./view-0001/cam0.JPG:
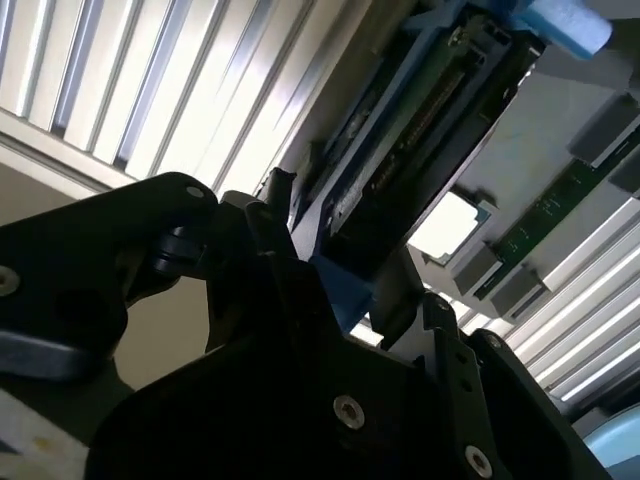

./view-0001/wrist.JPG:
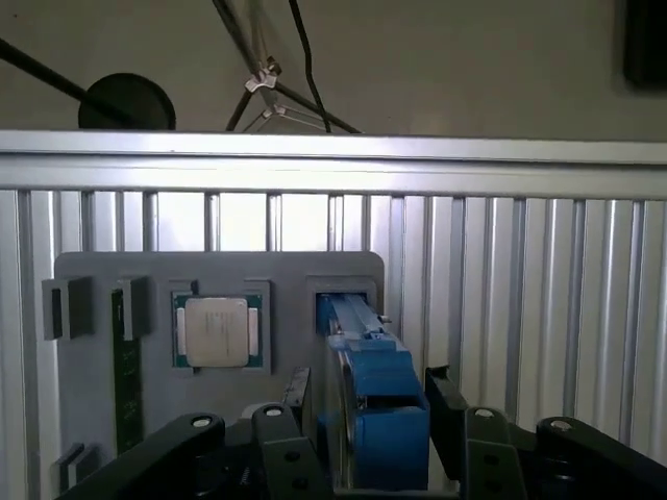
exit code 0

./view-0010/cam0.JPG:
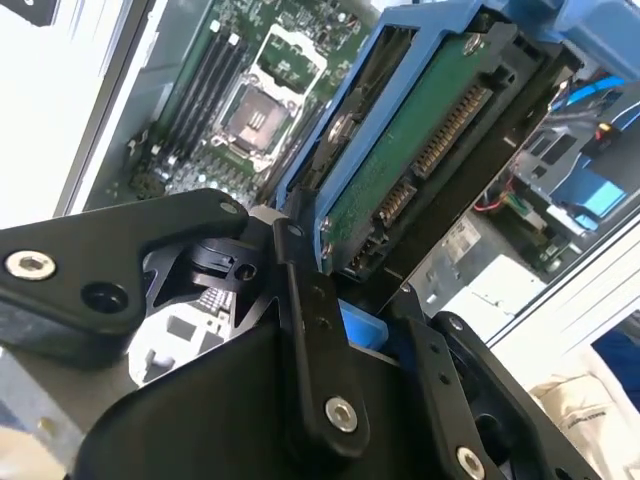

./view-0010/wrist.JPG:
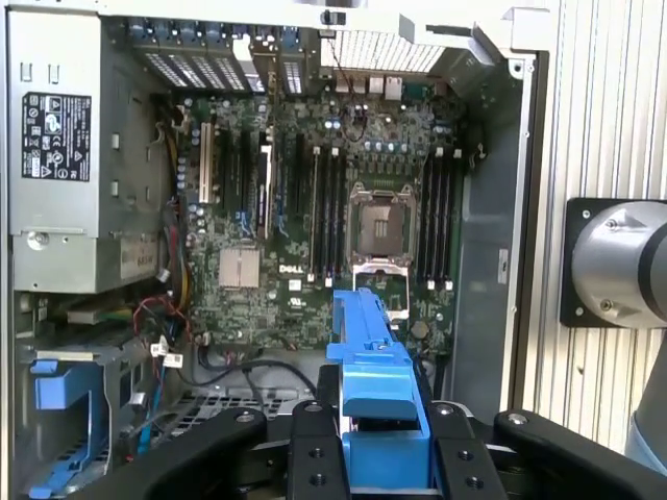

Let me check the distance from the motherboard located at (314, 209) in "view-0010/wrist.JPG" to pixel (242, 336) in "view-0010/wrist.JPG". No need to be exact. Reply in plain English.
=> It's about 17 centimeters.
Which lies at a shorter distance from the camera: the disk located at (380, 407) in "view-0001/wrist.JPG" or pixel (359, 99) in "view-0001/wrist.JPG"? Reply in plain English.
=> Should be the disk located at (380, 407) in "view-0001/wrist.JPG".
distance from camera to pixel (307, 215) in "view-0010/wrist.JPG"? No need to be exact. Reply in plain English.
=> Depth: 47 centimeters.
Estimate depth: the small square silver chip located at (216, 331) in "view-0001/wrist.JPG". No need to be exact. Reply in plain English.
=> Estimated at 25 centimeters.
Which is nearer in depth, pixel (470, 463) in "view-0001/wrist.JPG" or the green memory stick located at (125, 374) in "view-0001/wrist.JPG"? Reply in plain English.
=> Pixel (470, 463) in "view-0001/wrist.JPG" sits closer.
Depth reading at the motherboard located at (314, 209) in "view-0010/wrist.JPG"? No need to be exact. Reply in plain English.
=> Close to 47 centimeters.
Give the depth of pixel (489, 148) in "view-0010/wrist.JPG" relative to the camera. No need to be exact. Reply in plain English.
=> 41 centimeters or so.
